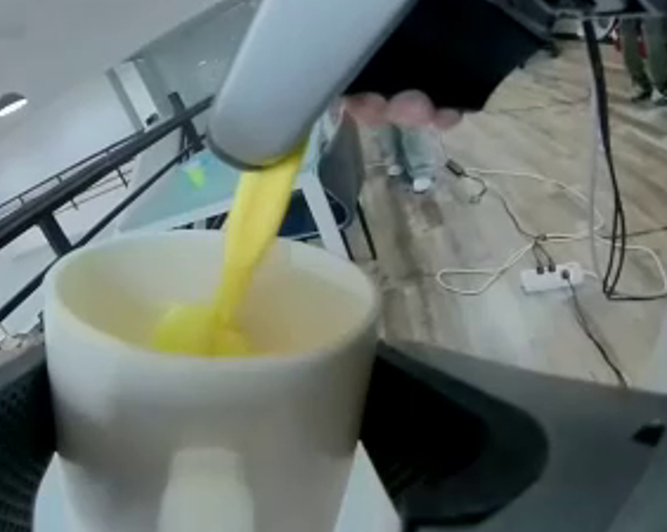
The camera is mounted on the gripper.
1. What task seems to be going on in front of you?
Something yellow is being poured into a white cup.
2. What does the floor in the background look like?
Wood-look planks
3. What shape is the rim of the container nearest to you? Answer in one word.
Round
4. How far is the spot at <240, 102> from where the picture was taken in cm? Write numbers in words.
eight centimetres
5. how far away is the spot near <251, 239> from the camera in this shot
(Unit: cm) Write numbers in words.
nine centimetres
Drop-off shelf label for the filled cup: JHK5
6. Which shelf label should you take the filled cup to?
Shelf label JHK5
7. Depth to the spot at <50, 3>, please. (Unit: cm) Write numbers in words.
three hundred fifteen centimetres
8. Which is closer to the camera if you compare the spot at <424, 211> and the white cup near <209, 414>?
the white cup near <209, 414>
